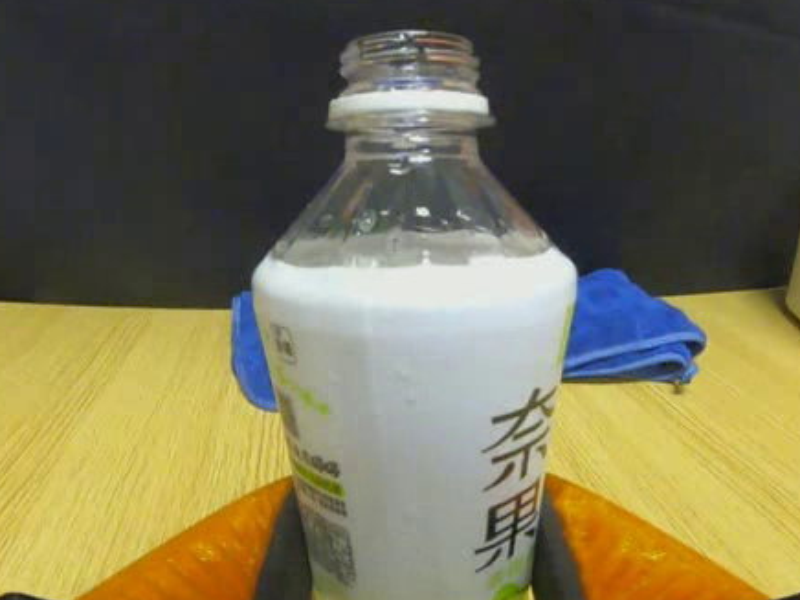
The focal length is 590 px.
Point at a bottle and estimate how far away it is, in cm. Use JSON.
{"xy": [411, 281], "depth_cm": 8.2}
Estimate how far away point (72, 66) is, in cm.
41.8
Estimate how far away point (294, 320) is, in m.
0.09
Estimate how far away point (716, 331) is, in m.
0.51
